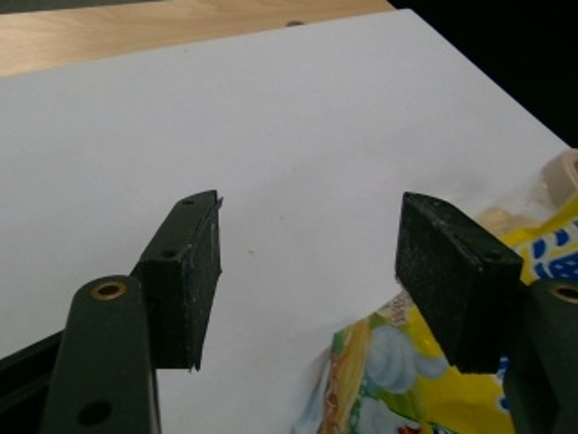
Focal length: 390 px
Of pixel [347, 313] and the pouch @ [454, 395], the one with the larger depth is pixel [347, 313].
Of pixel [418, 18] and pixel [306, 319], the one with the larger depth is pixel [418, 18].
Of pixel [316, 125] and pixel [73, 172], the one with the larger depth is pixel [316, 125].
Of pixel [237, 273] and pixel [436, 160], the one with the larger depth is pixel [436, 160].
